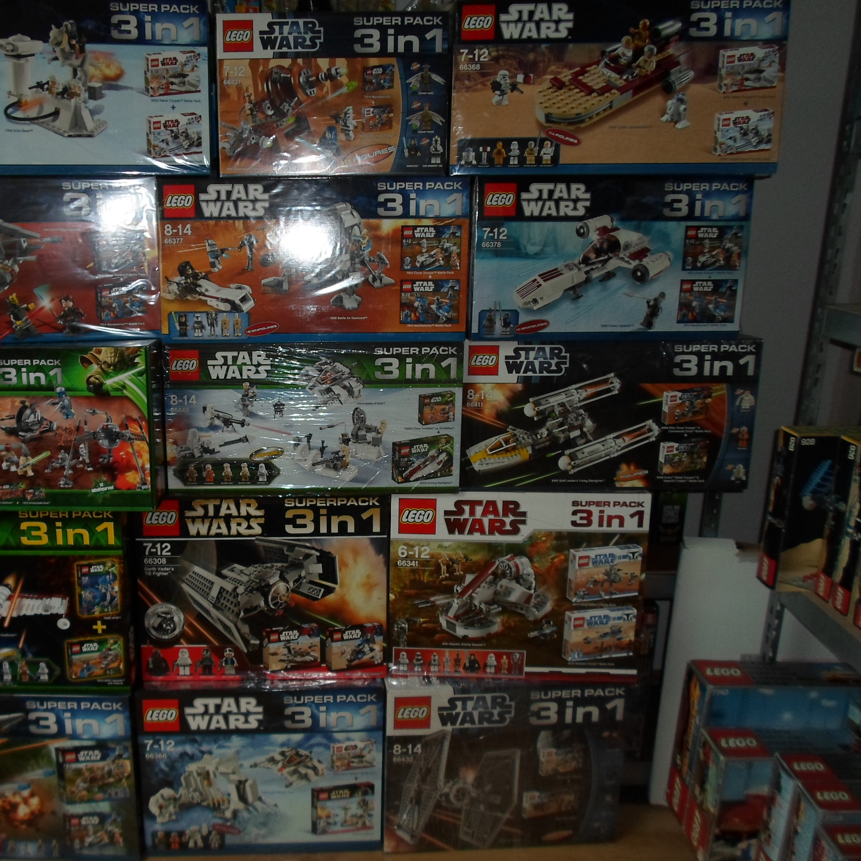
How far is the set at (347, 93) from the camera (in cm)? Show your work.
Edges: (216, 91), (448, 91)
Physical span ≈ 40.1 cm
Span in pixels = 448 − 216 = 232 px
Focal length ≈ 850 px
Depth = focal length × physical span / span in pixels = 850 × 40.1 / 232 = 146.9 cm
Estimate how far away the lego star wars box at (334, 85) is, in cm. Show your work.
Edges: (217, 91), (449, 91)
Physical span ≈ 40.0 cm
Span in pixels = 449 − 217 = 232 px
Depth = focal length × physical span / span in pixels = 850 × 40.0 / 232 = 146.6 cm
